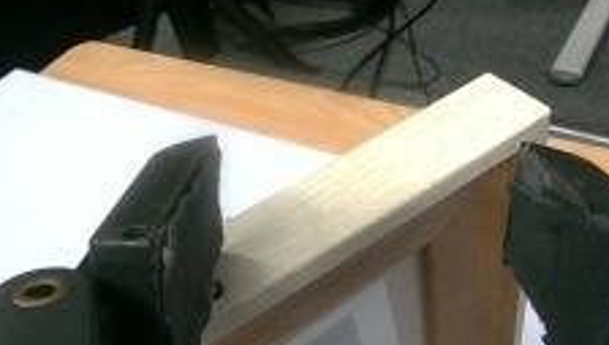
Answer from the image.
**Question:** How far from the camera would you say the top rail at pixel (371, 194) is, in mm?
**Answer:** about 115 mm

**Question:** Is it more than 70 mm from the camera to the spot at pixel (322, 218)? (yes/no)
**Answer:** yes

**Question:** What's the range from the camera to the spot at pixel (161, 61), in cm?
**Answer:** about 58.3 cm

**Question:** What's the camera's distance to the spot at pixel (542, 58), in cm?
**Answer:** about 144.6 cm

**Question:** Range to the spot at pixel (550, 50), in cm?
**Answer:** about 146.2 cm

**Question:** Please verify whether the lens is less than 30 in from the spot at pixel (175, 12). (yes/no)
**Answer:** no

